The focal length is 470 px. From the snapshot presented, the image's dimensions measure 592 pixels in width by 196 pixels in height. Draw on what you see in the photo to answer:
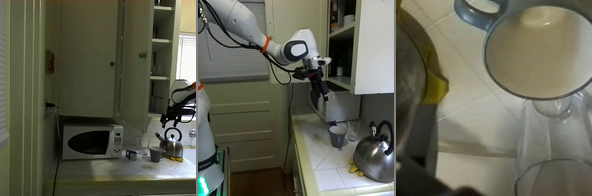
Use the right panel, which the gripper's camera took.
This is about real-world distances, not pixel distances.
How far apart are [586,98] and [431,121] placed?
0.413 metres

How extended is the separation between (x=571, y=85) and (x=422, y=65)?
16.2 centimetres

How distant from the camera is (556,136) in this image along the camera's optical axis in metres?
0.452

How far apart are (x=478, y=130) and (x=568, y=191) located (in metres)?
0.172

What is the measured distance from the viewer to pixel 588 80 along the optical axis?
39.5 centimetres

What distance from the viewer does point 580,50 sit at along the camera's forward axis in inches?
16.10

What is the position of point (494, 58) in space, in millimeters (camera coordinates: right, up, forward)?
(1, 33, 393)

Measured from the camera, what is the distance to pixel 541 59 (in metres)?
0.425

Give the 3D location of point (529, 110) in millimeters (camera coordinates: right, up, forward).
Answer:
(37, -13, 505)

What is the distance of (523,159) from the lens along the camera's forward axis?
436 mm

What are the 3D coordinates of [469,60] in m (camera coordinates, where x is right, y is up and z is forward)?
(-0.027, 0.041, 0.512)

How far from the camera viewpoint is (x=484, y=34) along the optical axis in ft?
1.599

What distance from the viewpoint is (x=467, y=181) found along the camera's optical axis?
63.6cm

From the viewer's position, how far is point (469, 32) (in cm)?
48.6

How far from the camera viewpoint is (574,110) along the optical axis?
50.8 cm
